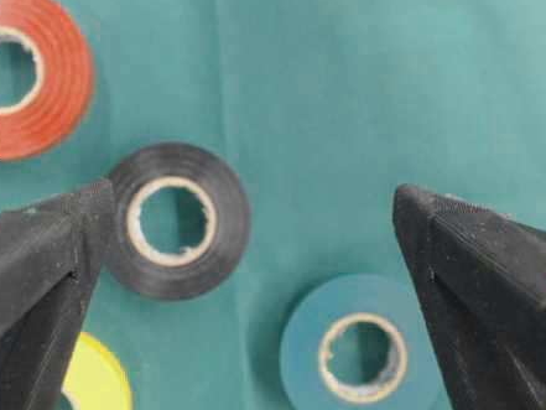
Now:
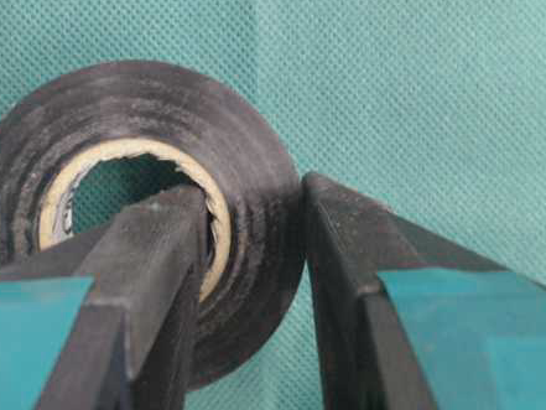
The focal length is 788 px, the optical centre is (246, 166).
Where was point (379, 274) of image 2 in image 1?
on the gripper
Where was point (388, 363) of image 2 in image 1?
on the gripper
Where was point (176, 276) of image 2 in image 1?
on the gripper
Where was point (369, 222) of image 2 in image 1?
on the gripper
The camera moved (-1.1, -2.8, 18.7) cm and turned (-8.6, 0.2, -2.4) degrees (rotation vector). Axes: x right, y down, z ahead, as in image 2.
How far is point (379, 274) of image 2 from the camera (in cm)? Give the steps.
Same point in image 1: it moves with the camera, so can't triangulate
Estimated depth ≈ 9.5 cm
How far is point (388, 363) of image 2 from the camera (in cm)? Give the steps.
Same point in image 1: it moves with the camera, so can't triangulate
Estimated depth ≈ 7.7 cm
